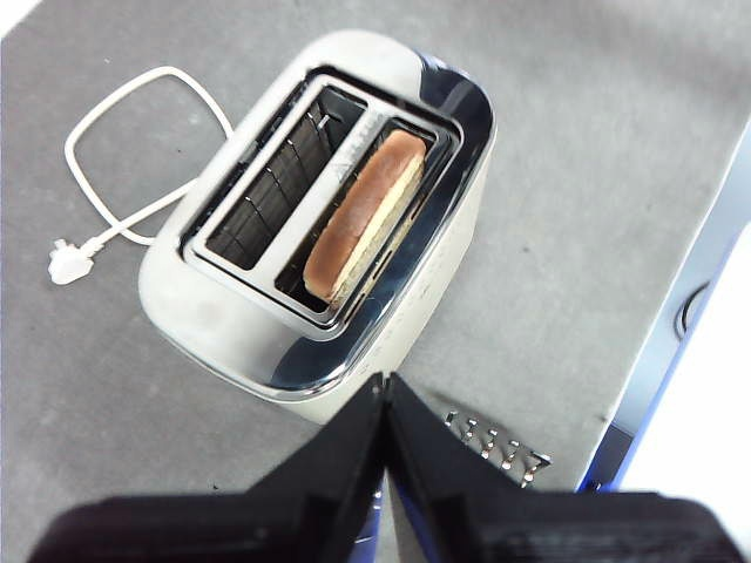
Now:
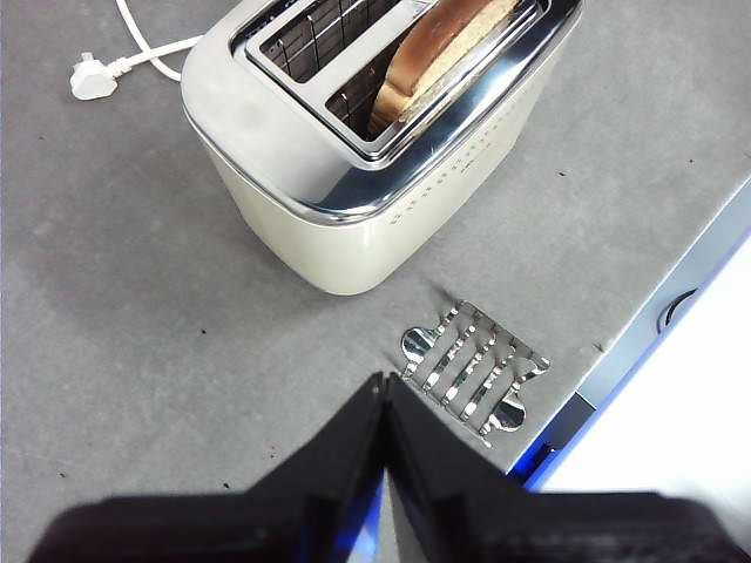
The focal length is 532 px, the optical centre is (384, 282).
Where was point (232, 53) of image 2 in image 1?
[182, 254]
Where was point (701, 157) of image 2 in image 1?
[657, 201]
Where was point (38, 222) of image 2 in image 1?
[43, 412]
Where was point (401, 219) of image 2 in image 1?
[372, 364]
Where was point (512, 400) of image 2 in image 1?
hidden
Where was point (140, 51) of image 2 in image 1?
[109, 225]
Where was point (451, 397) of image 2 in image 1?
hidden
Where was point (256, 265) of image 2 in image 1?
[253, 408]
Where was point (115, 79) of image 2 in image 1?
[90, 258]
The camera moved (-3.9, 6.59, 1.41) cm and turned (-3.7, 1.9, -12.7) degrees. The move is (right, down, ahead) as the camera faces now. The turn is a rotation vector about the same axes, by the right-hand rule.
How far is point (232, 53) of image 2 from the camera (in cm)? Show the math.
In image 1: (182, 254)
Lens distortion: small
Corrected for the turn = (182, 254) rotated by (3.7, -1.9, 12.7) degrees = (175, 172)
Disparity in y = 172 - 53 = 119 px
Pixels from centre = 172 - 282 = -110 px
Depth = (focal length × move down - pixels from centre × move ahead) / disparity = (532 × 6.59 - (-110) × 1.41) / 119 = (3505.88 - (-155.1)) / 119 = 3660.98 / 119 = 30.8 cm
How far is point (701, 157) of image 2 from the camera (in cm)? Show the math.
In image 1: (657, 201)
Lens distortion: small
Corrected for the turn = (657, 201) rotated by (3.7, -1.9, 12.7) degrees = (652, 227)
Disparity in y = 227 - 157 = 70 px
Pixels from centre = 227 - 282 = -55 px
Depth = (focal length × move down - pixels from centre × move ahead) / disparity = (532 × 6.59 - (-55) × 1.41) / 70 = (3505.88 - (-77.55)) / 70 = 3583.43 / 70 = 51.2 cm
